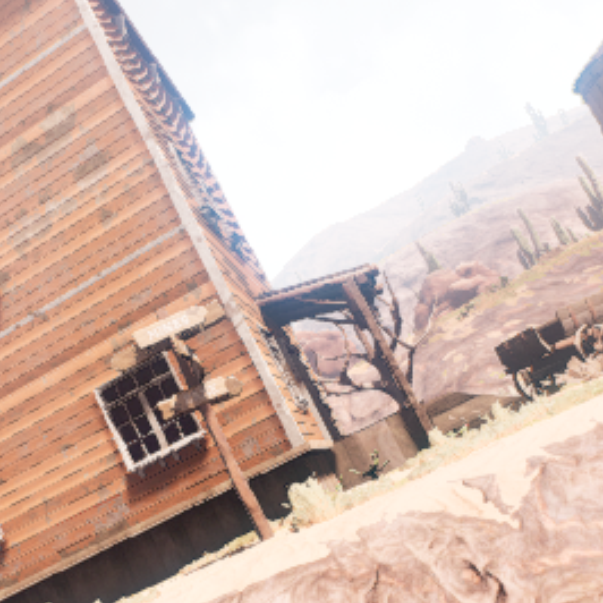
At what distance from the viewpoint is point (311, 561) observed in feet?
18.9

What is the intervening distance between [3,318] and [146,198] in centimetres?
323

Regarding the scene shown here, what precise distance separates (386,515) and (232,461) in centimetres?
365

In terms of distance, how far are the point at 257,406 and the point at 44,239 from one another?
4.73m

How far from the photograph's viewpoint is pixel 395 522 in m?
5.74

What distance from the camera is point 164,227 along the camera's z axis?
39.2ft

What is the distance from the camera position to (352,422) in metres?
34.6

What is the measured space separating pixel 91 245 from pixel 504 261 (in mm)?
55670

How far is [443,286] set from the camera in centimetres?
4219

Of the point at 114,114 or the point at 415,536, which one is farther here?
the point at 114,114

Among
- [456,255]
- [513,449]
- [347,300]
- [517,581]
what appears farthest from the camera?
[456,255]

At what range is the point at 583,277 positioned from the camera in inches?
1268

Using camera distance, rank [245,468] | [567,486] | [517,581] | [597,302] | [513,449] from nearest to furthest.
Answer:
[517,581], [567,486], [513,449], [245,468], [597,302]

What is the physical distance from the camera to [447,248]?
69055 mm

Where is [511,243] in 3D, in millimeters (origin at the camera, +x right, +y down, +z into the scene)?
(16832, -4229, 65379)

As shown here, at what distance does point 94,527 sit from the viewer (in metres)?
11.2

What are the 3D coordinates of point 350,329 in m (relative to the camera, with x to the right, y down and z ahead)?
(4.19, 3.05, 70.65)

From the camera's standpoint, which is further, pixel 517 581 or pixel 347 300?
pixel 347 300

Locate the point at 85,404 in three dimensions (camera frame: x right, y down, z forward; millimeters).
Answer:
(-3623, 1719, 11581)

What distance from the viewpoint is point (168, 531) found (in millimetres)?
11107

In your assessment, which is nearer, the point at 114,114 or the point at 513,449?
the point at 513,449

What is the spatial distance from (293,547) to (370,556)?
36.2 inches

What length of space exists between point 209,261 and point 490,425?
5323mm
